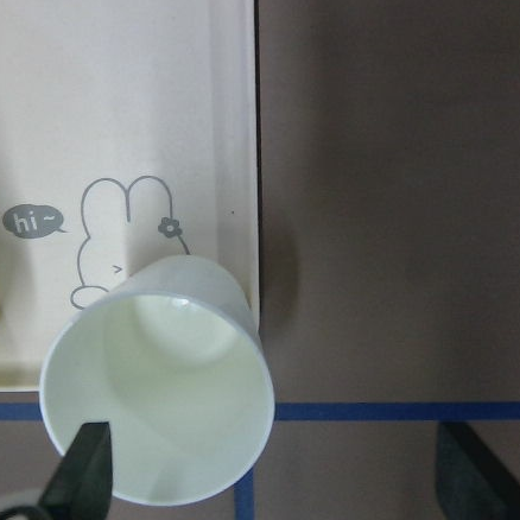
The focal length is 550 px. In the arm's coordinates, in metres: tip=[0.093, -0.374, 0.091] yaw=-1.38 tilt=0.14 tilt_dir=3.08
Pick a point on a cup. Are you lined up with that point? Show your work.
Cup: at (160, 360)
Spot straight below the gripper: (277, 400)
Error right in the image ≈ -0.048 m
Error up in the image ≈ -0.013 m, after correcting for the viewing angle (in raw pixels, the point is above the landing spot)
Image right, in the arm's axes = (cos(yaw), sin(yaw)) = (cos(-1.38), sin(-1.38)) = (0.190, -0.982)
Image up, in the arm's axes = (-sin(yaw), cos(yaw)) = (0.982, 0.190)
Move = error right * image right + error up * image up = -0.048 * (0.190, -0.982) + (-0.013) * (0.982, 0.190) = (-0.022, 0.045) m
Goal = tip + move = (0.093, -0.374) + (-0.022, 0.045) = (0.071, -0.329) m
Length of the move = sqrt((-0.022)^2 + 0.045^2) = 0.050 m
Lined up (within 0.02 m)? 0.050 >= 0.02, so no
